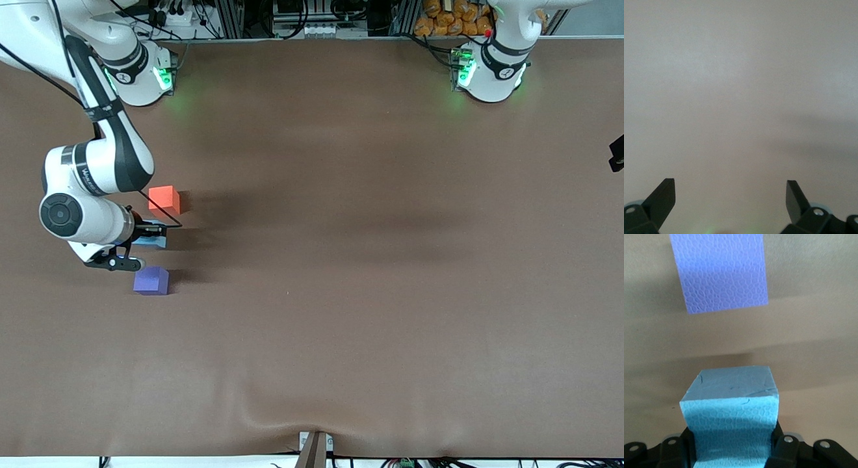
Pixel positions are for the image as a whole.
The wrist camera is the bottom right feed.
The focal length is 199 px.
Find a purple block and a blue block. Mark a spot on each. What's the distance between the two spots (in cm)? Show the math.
Purple block: pixel (719, 267), depth ≈ 12.8 cm
Blue block: pixel (730, 420), depth ≈ 13.2 cm
Offset across the image ≈ 10.1 cm
Depth offset = 13.2 - 12.8 = 0.4 cm
Straight-line distance = sqrt(offset across the image^2 + depth offset^2) = sqrt(10.1^2 + 0.4^2) = 10.1 cm
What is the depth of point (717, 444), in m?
0.138
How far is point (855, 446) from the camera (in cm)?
28.9
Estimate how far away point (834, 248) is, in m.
0.184
